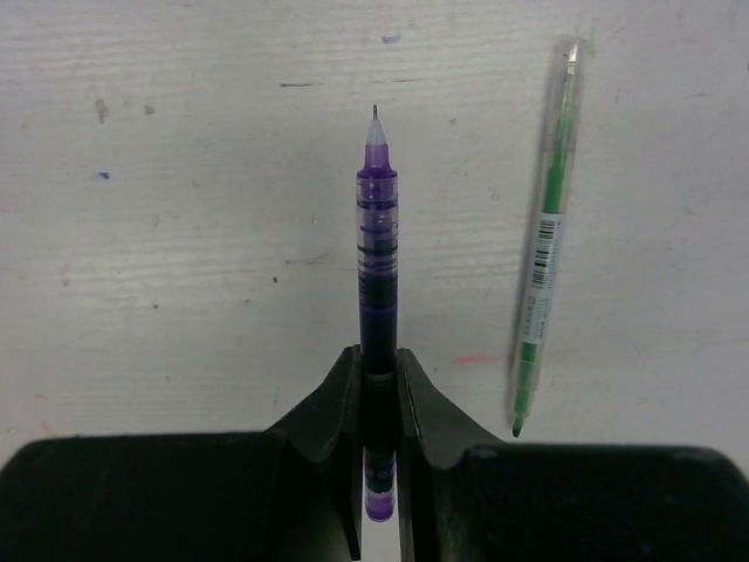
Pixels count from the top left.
Physically, the green pen seen at column 565, row 88 is about 143 mm in length.
The Euclidean distance from the green pen seen at column 565, row 88 to the purple pen seen at column 376, row 178 measures 86 mm.
